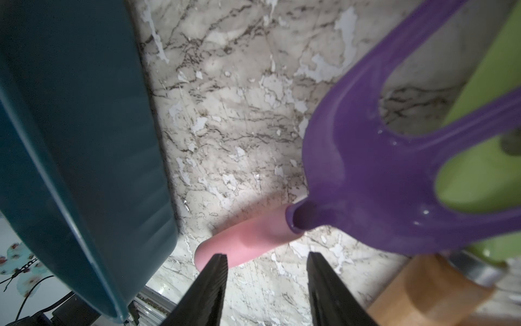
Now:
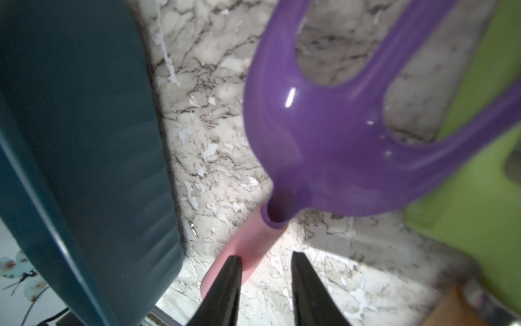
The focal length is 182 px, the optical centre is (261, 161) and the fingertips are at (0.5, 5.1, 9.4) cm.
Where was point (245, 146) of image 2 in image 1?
[232, 117]
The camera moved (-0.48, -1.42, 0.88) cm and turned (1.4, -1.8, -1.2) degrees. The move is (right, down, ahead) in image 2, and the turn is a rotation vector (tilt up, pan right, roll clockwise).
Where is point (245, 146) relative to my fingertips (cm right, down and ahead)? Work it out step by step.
Same point in image 1: (232, 117)
Lens distortion: small, but non-square pixels can throw off triangulation
Depth: about 9.9 cm
Right of the camera = (x - centre x) * depth / focal length = (245 - 261) * 9.9 / 182 = -0.9 cm
Down from the camera = (y - centre y) * depth / focal length = (146 - 161) * 9.9 / 182 = -0.8 cm
From the fingertips = (right, down, depth) - fingertips = (-0.9, -0.8, 9.9) - (0.5, 5.1, 9.4) = (-1.4, -5.9, 0.5) cm
Would the fingertips close on that exact spot? no
